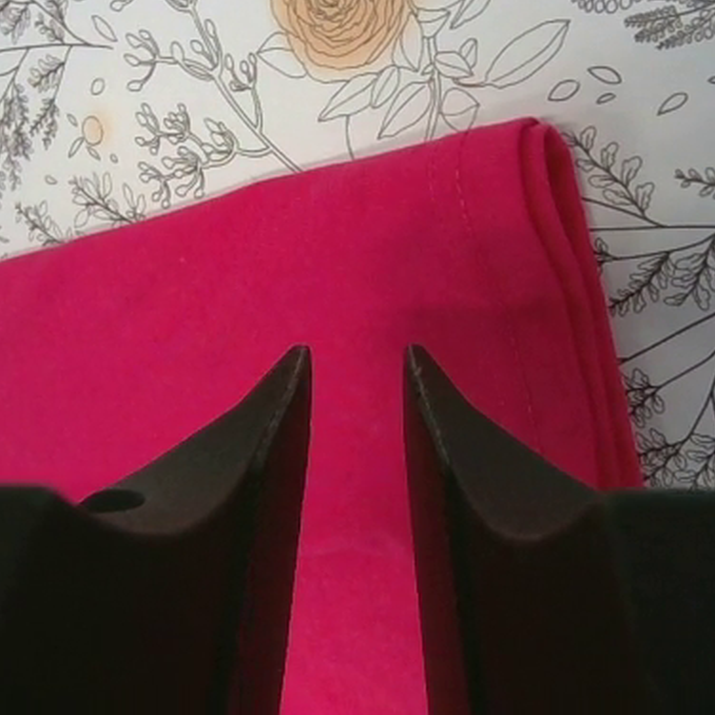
Distance from the jaw tips to the cloth at pixel <54, 367> along the approach axis? Answer in inches.
roughly 2.1 inches

Do I correct left or right to get aligned with the cloth at pixel <54, 367>?
left

